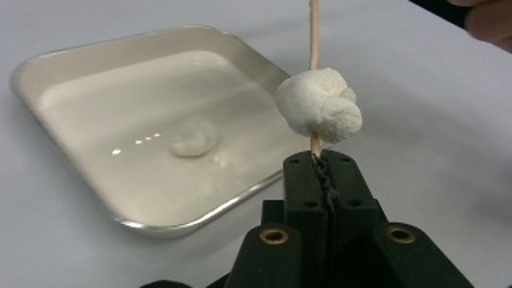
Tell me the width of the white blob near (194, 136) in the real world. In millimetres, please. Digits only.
28

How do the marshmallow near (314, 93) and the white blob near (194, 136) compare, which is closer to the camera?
marshmallow

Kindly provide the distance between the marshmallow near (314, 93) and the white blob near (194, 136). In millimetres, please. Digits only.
114

